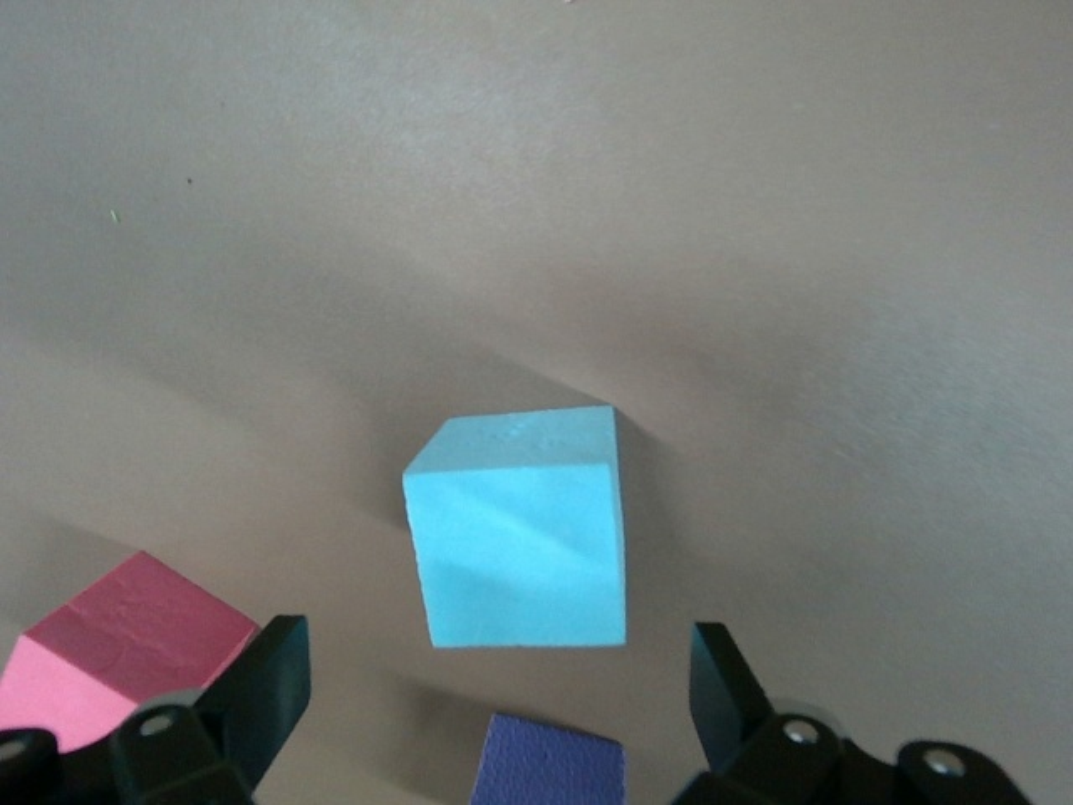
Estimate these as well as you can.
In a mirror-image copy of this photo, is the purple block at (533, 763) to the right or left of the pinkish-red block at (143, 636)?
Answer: left
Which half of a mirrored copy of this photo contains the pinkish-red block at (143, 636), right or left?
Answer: right
